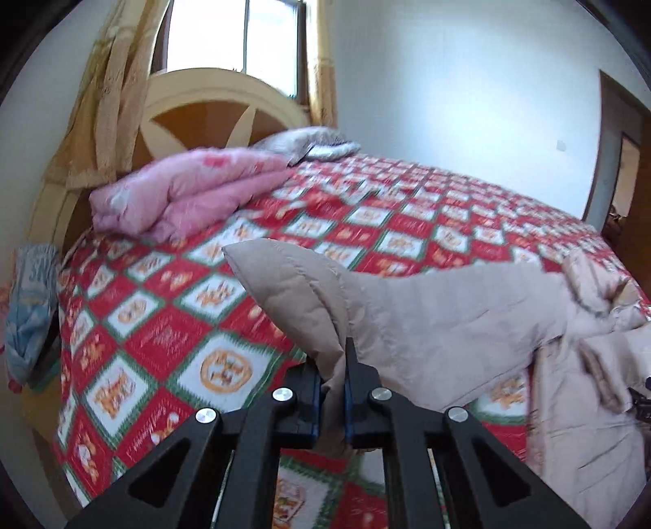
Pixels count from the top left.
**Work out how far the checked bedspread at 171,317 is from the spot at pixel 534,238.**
roughly 825 millimetres

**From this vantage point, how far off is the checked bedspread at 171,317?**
Around 274 millimetres.

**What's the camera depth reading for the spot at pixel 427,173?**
Around 1015 millimetres.

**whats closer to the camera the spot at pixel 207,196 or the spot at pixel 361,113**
The spot at pixel 207,196 is closer.

